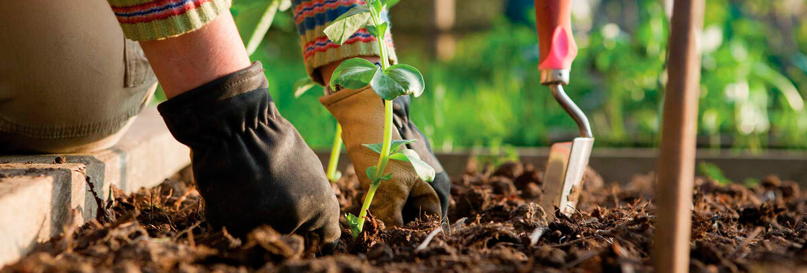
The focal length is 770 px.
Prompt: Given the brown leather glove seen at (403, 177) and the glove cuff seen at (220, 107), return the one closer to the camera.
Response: The glove cuff, by the look of it.

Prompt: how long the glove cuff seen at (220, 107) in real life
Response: Estimated 7.8 cm.

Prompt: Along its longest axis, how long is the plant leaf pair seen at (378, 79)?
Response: That's around 6.8 cm.

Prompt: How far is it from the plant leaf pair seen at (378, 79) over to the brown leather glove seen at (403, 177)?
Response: They're about 14.4 cm apart.

